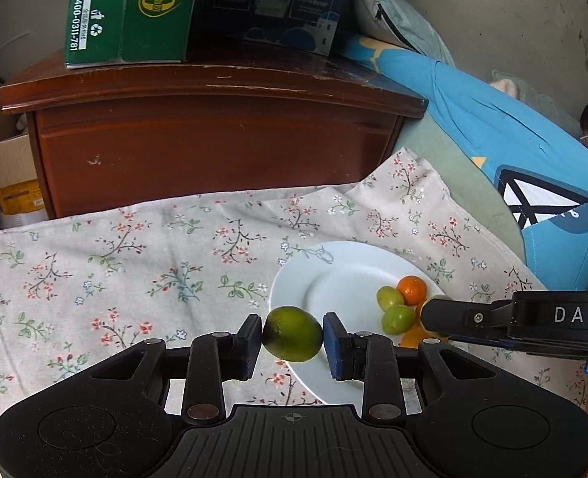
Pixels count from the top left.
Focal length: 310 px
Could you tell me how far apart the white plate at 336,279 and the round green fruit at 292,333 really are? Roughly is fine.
172mm.
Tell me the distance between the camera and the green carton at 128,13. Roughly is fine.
178mm.
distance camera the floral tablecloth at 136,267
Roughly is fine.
265mm.
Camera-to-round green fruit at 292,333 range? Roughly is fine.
143mm.
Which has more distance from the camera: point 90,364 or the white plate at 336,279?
The white plate at 336,279.
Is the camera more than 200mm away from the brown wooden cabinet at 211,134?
Yes.
